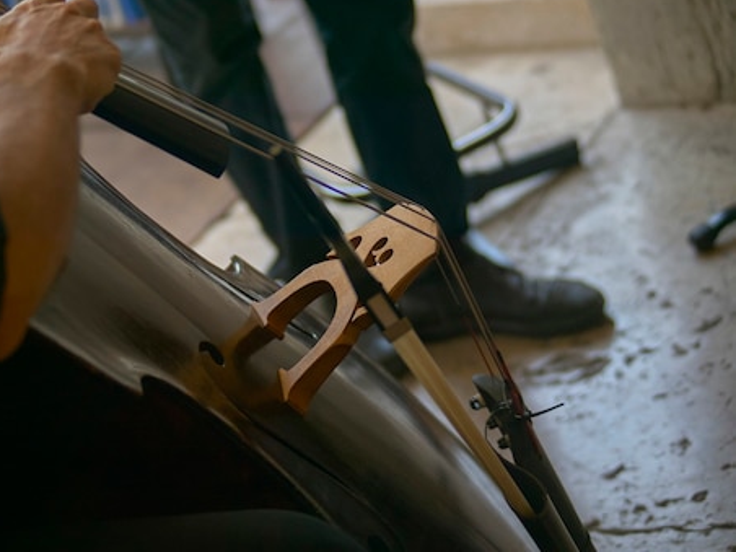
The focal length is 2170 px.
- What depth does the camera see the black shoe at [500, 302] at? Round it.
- It's about 279cm away.
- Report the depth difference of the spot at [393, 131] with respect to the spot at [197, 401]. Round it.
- Approximately 116cm.
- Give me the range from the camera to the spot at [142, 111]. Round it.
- About 173cm from the camera.
